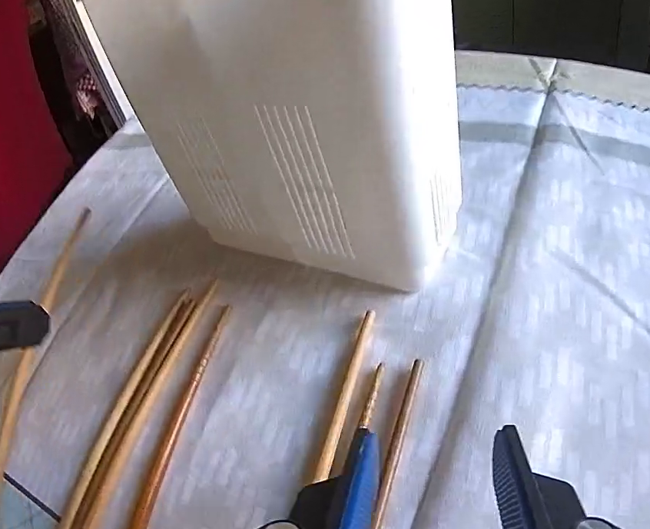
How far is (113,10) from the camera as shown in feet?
0.497

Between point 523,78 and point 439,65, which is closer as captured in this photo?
point 439,65

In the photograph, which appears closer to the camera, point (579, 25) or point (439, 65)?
point (439, 65)

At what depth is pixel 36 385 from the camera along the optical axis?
24.1 centimetres

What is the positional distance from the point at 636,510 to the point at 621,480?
13 mm

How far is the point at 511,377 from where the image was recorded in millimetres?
167

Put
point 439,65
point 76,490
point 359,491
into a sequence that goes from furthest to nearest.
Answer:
point 76,490 > point 439,65 > point 359,491

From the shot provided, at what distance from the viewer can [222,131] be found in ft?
0.591

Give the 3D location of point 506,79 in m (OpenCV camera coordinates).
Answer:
(0.128, -0.143, 0.318)

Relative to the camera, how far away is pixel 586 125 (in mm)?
261

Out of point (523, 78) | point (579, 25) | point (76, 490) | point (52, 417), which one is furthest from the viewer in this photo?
point (579, 25)

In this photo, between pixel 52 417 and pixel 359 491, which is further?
pixel 52 417

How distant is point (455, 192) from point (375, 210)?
0.050m

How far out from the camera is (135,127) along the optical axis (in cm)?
43.3

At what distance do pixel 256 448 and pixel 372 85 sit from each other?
0.455 ft

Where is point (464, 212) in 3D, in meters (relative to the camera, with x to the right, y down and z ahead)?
(0.070, -0.027, 0.233)

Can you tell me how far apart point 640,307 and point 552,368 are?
53 mm

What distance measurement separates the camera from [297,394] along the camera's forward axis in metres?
0.189

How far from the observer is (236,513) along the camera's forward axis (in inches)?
6.37

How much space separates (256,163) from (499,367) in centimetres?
12.5

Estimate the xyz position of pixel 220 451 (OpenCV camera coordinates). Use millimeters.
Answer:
(-45, 74, 181)

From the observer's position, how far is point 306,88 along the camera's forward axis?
0.142 meters

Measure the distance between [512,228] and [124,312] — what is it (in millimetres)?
214
